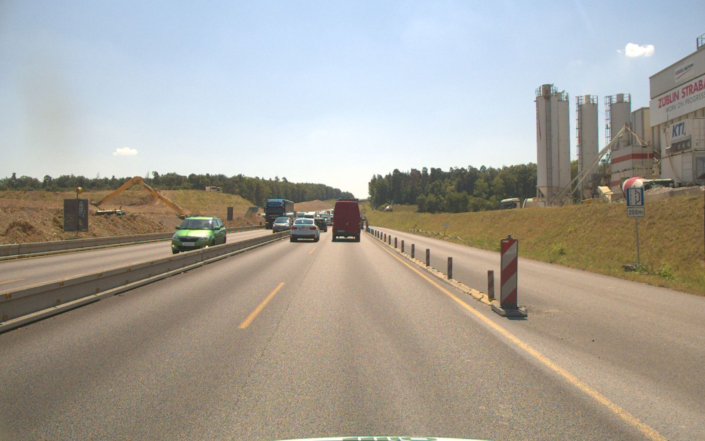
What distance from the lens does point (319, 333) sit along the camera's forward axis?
26.4ft

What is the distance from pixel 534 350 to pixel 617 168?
71.2 metres

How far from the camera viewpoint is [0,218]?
67.4 meters

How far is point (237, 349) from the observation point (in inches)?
277

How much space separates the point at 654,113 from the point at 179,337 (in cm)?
7327

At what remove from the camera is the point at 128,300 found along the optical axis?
36.0ft

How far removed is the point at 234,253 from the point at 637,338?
1847 centimetres

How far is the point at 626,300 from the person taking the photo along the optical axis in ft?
38.6

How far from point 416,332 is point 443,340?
25.5 inches

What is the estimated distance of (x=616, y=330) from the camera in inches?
336

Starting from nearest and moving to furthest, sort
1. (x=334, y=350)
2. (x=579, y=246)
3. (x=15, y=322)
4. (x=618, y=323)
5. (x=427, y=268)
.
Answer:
(x=334, y=350) < (x=15, y=322) < (x=618, y=323) < (x=427, y=268) < (x=579, y=246)

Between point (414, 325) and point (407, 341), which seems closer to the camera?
point (407, 341)

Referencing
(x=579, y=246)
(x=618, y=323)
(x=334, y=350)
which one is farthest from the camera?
(x=579, y=246)

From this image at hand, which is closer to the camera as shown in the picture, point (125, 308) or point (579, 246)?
point (125, 308)

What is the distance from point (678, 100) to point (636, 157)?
7179mm

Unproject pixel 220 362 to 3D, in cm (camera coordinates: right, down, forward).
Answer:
(-149, 150, 640)

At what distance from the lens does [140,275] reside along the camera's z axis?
43.2ft

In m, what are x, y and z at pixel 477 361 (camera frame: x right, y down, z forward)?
(1.31, 1.51, 6.47)

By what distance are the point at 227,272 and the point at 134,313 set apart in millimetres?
7531

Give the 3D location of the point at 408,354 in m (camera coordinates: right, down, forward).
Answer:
(0.58, 1.52, 6.87)

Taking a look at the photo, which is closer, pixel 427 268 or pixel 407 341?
pixel 407 341

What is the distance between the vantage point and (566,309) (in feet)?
34.4

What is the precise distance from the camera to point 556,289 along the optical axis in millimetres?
13498
